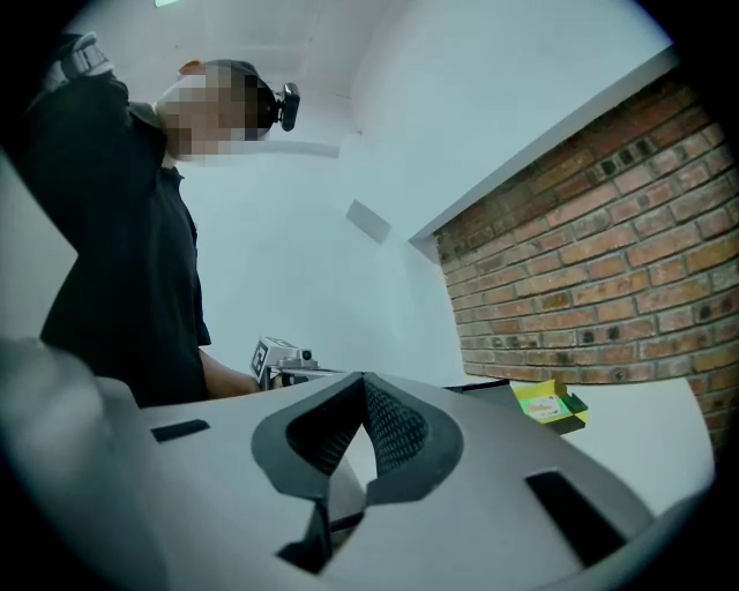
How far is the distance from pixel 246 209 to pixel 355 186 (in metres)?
0.540

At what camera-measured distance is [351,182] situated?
789 mm

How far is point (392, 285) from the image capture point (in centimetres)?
83.3

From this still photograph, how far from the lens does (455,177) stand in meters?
0.495

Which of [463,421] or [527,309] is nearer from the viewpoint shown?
[463,421]

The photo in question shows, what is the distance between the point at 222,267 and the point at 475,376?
118.7 centimetres

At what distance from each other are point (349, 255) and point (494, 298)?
2.154ft

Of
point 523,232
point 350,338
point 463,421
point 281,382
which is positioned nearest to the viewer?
point 463,421

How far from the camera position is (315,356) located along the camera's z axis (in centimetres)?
67.1

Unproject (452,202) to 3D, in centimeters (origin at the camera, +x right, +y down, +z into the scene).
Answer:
(29.0, -30.1, 53.1)

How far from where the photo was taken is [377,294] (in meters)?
0.837

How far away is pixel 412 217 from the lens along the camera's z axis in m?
0.719

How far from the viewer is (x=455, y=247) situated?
0.714 m

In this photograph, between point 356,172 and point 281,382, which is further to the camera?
point 356,172

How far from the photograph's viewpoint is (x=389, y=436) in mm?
70

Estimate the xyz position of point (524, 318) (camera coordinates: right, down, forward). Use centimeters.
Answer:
(52.5, 9.6, 46.3)

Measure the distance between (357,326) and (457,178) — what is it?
2.291 feet

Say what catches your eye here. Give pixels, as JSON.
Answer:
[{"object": "yellow box", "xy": [552, 404]}]
